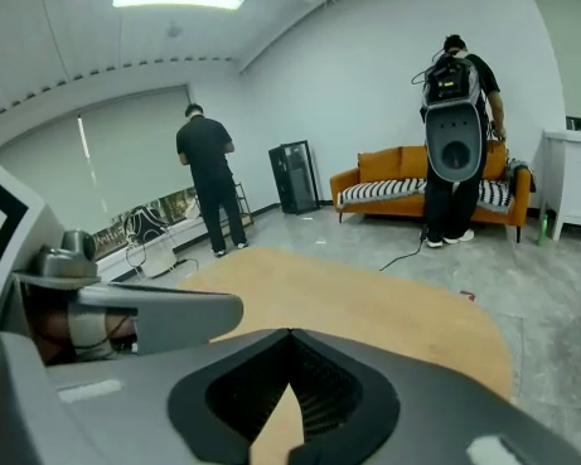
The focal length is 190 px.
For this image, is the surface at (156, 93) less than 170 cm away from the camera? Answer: no
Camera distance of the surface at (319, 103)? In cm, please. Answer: 219.8
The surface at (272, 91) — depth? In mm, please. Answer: 2588
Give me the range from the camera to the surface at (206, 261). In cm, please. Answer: 205.5
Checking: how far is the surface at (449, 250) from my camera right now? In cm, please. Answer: 110.1
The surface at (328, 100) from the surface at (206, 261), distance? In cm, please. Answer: 244.7
